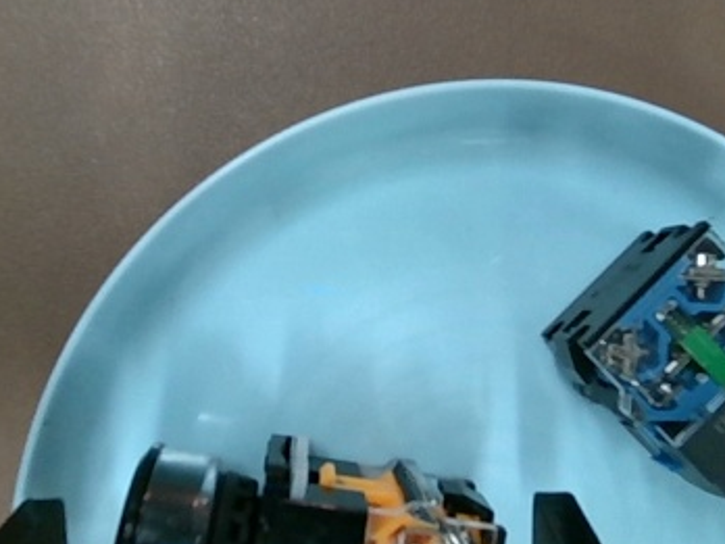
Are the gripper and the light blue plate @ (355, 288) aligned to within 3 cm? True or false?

False.

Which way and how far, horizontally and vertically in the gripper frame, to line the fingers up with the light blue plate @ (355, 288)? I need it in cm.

1.0 cm right, then 4.5 cm up.

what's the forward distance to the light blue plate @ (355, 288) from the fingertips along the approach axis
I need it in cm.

Approximately 1.0 cm.

